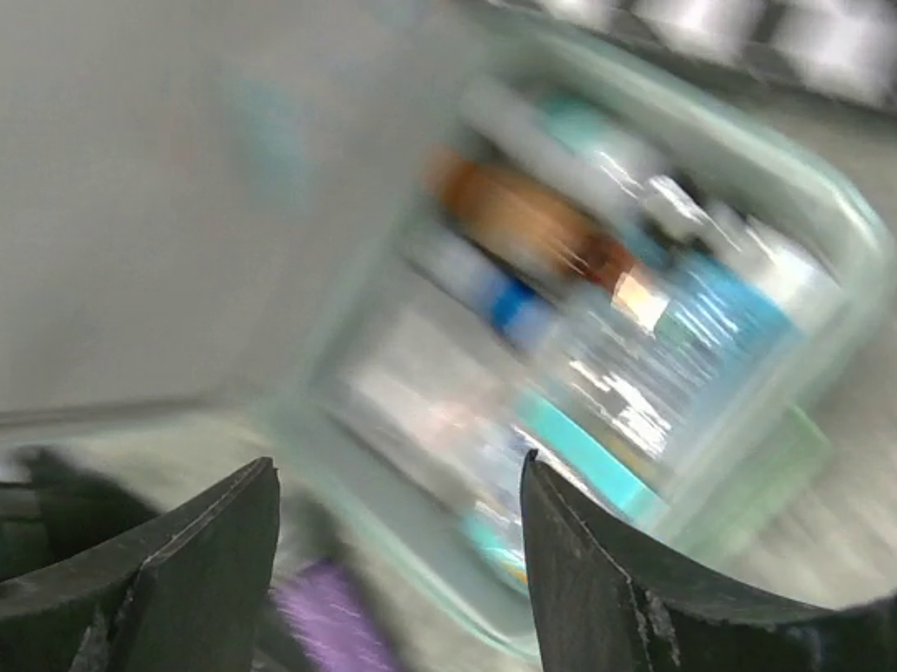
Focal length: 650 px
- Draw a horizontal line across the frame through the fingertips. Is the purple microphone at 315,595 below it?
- yes
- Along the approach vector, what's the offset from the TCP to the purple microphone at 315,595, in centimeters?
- 8.2cm
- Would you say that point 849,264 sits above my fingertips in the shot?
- yes
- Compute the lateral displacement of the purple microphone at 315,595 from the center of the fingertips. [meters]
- 0.062m left
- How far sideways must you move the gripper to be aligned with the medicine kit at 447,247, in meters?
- 0.019m right
